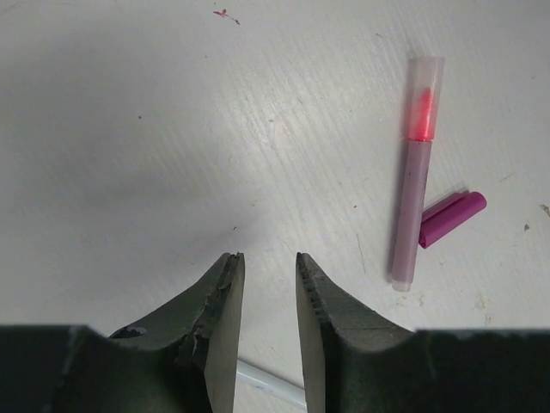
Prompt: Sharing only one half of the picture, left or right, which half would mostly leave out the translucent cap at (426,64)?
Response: left

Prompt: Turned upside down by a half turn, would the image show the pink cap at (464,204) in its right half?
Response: no

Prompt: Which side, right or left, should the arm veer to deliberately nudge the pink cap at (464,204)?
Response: right

